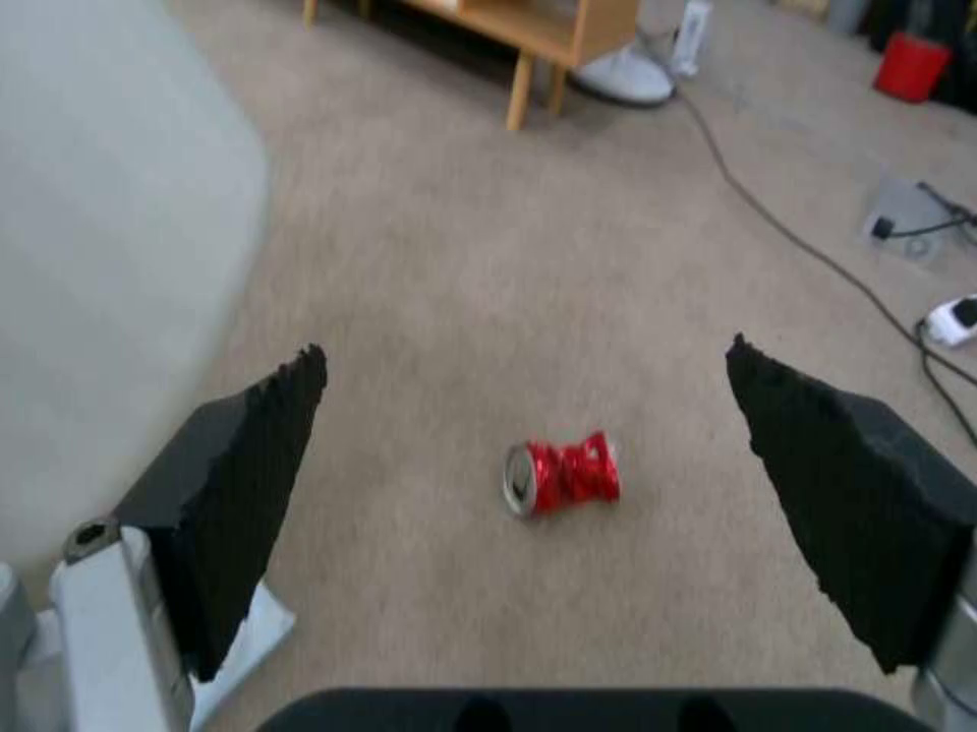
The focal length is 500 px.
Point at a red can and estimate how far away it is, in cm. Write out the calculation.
Position in the image: (564, 475)
Edges: (504, 482), (617, 467)
Apparent size = √((617 − 504)² + (482 − 467)²) = 114 px
Real size ≈ 11.6 cm
Depth = focal length × real size ÷ apparent size = 500 × 11.6 ÷ 114 = 50.9 cm
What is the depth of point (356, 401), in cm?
57.2
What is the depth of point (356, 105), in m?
1.106
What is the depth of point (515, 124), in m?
1.146
